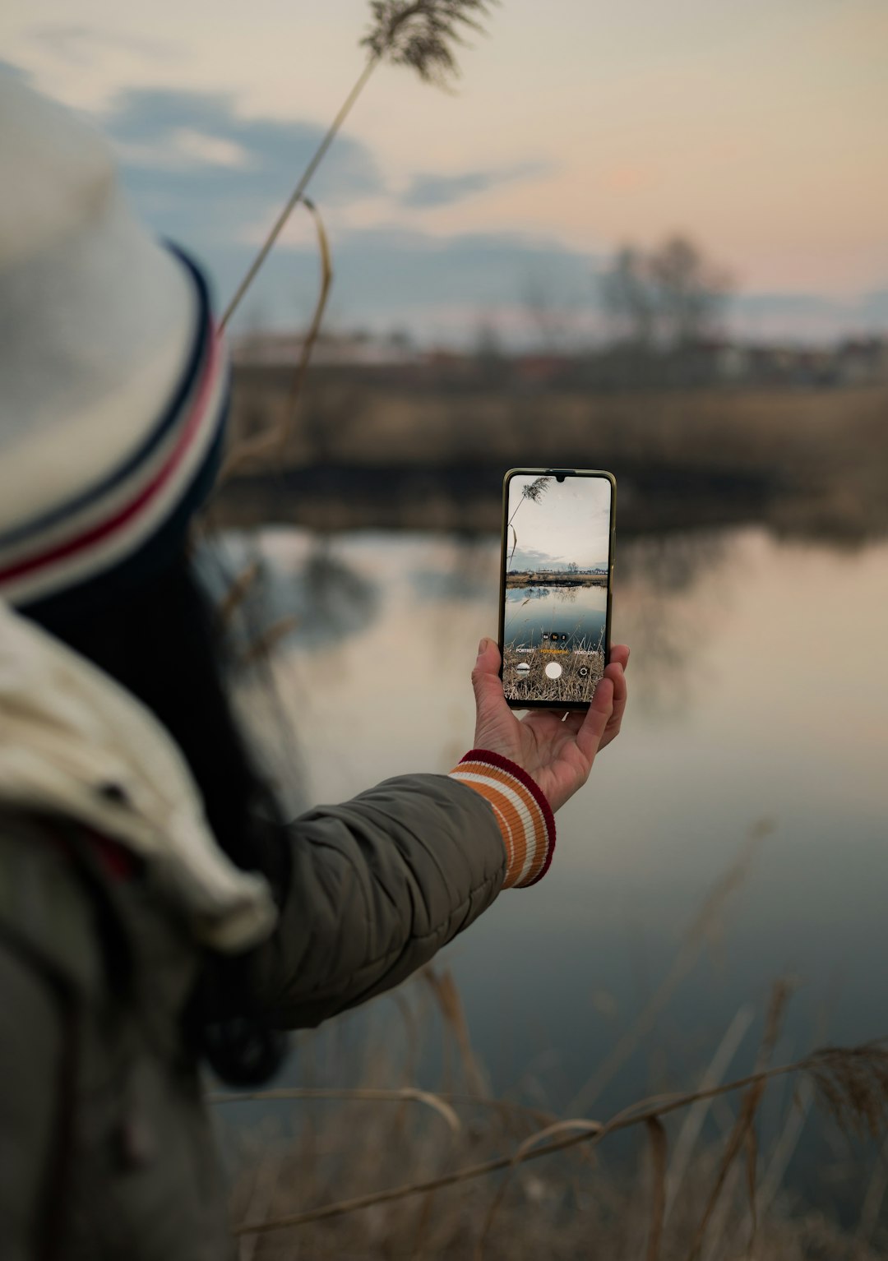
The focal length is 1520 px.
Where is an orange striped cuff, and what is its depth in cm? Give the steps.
Pixel: (512, 814)
Endpoints: (481, 749), (543, 875)
Span in pixels = √((543 − 481)² + (875 − 749)²) = 140 px
Actual span ≈ 8.6 cm
Depth = focal length × actual span ÷ span in pixels = 1520 × 8.6 ÷ 140 = 93.4 cm
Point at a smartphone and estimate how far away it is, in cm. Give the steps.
Pixel: (555, 585)
Endpoints: (550, 706), (562, 469)
Span in pixels = √((562 − 550)² + (706 − 469)²) = 237 px
Actual span ≈ 16.6 cm
Depth = focal length × actual span ÷ span in pixels = 1520 × 16.6 ÷ 237 = 106.5 cm
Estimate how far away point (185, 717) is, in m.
0.734
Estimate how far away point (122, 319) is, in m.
0.689
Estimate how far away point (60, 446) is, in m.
0.676
